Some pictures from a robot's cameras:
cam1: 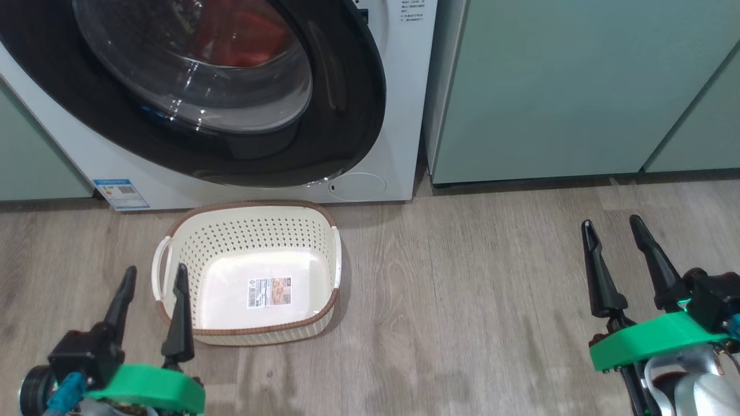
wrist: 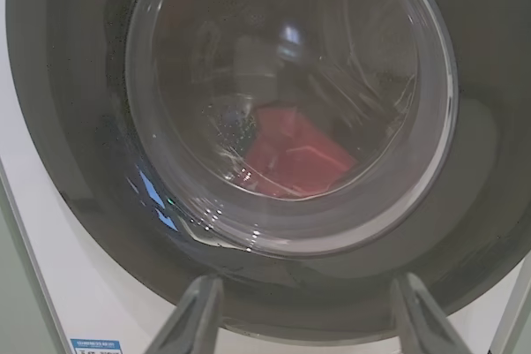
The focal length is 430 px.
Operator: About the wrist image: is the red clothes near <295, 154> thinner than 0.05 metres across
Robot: No
